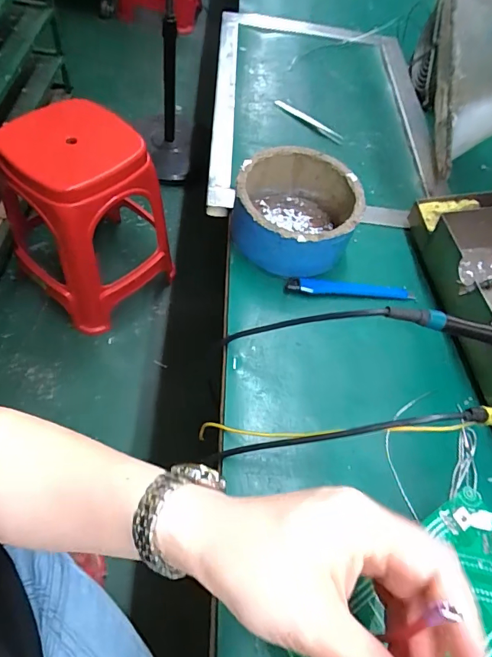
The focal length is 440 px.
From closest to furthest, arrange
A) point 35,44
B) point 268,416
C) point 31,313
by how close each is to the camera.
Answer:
1. point 268,416
2. point 31,313
3. point 35,44

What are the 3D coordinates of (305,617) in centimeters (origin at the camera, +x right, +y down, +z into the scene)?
(2.4, 11.8, 17.9)

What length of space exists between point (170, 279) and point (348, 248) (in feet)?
2.946

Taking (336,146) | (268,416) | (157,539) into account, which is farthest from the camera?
(336,146)

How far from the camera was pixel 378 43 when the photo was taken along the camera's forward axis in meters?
0.696

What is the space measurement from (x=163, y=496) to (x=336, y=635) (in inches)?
3.97

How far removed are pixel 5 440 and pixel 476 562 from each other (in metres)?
0.304

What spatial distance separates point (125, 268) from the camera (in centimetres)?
134.7

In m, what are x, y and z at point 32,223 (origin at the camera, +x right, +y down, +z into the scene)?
(-0.609, -0.300, 1.254)

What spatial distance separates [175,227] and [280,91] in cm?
88.4

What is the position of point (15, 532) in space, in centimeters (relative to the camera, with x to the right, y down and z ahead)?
(-14.3, 12.6, 27.2)

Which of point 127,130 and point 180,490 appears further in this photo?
point 127,130

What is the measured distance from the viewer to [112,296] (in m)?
1.164

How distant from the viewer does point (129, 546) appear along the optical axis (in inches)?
9.75

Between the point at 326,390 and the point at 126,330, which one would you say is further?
the point at 126,330

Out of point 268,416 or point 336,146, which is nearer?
point 268,416

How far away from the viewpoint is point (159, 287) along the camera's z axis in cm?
128.3

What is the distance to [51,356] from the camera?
117.7cm

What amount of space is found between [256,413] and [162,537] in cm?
15.1

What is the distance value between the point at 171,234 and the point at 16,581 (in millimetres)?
1189

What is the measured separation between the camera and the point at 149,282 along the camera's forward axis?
4.111 ft

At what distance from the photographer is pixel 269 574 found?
0.188 metres

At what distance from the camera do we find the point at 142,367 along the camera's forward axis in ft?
4.078
